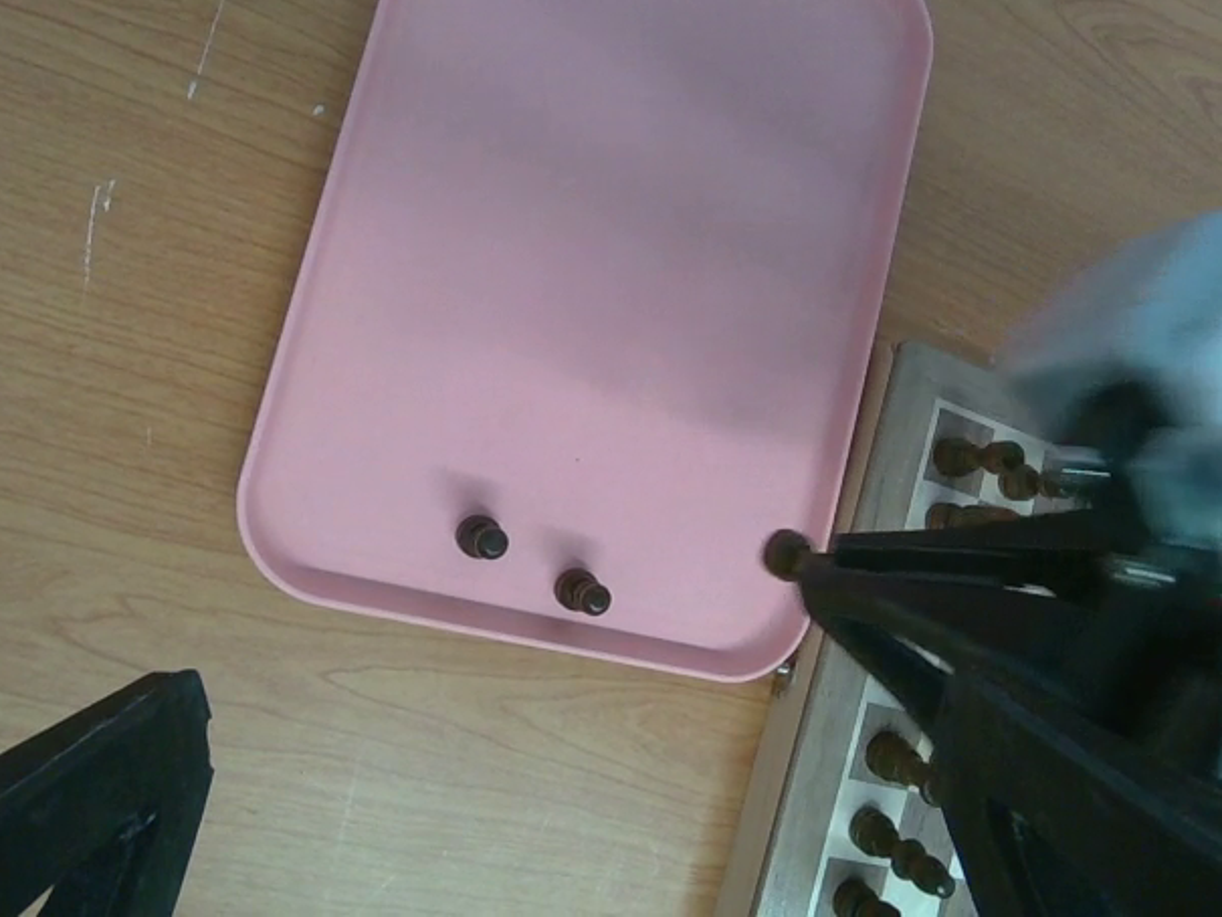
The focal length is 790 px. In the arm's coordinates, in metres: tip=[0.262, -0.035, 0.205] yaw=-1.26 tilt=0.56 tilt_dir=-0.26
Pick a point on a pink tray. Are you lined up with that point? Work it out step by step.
Pink tray: pixel (586, 299)
Where the gripper would land: (396, 551)
Gap right in the picture ≈ 0.070 m
Gap up in the picture ≈ 0.092 m
Picture right, in the arm's axes = (cos(yaw), sin(yaw)) = (cos(-1.26), sin(-1.26)) = (0.306, -0.952)
Picture up, in the arm's axes = (-sin(yaw), cos(yaw)) = (0.952, 0.306)
Move = gap right × picture right + gap up × picture up = 0.070 × (0.306, -0.952) + 0.092 × (0.952, 0.306) = (0.109, -0.038) m
Target = tip + move = (0.262, -0.035) + (0.109, -0.038) = (0.371, -0.073) m
Distance to move = √(0.109² + (-0.038)²) = 0.115 m
Lined up (within 0.02 m)? 0.115 ≥ 0.02, so no
